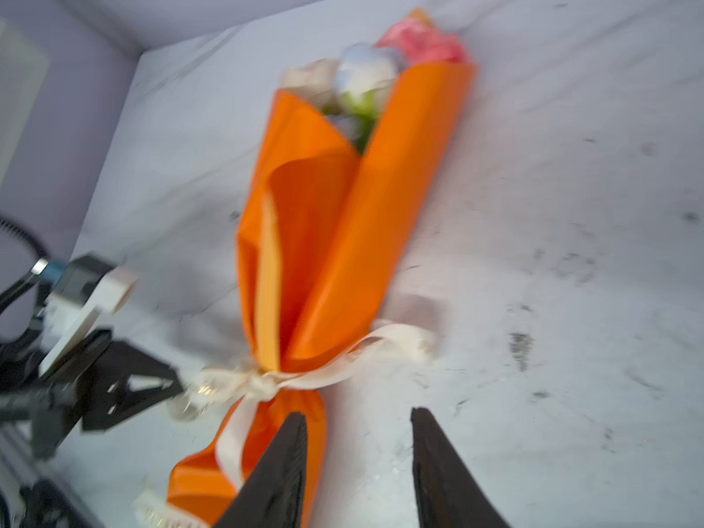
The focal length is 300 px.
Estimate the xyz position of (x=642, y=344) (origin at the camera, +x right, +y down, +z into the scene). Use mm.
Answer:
(198, 51, 202)

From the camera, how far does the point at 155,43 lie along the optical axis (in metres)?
0.60

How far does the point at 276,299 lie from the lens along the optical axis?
8.36 inches

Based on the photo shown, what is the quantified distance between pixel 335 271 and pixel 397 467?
0.537ft

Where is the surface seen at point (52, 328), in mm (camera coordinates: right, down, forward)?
(-254, 51, 255)

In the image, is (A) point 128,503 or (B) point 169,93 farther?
(B) point 169,93

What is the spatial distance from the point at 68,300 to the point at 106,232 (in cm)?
35.7

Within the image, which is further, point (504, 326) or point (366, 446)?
point (366, 446)

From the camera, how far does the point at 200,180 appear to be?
0.45 meters

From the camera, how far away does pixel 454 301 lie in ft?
0.85

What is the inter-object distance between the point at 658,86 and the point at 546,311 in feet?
0.61

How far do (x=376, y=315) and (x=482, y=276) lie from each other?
10.0 cm

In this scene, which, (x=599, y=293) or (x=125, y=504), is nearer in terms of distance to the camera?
(x=599, y=293)

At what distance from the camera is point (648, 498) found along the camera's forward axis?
0.614 feet

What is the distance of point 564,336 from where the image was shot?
0.22 m

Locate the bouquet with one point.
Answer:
(339,219)

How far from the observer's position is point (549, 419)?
21.6 centimetres

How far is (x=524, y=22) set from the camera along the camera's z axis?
28.1cm
